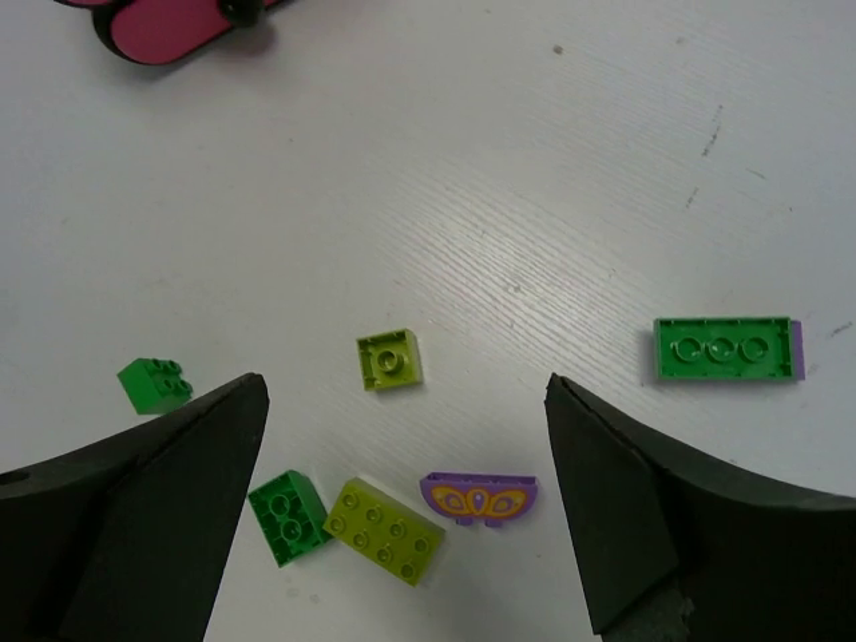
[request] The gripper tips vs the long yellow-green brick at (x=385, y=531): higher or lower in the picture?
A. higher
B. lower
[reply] A.
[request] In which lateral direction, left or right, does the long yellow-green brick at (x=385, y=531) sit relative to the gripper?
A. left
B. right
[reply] A.
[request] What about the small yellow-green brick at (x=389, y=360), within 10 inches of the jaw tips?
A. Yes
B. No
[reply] A.
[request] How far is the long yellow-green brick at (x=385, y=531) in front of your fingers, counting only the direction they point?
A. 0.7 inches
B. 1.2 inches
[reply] A.
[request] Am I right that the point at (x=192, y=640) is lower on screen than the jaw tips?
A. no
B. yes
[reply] B.
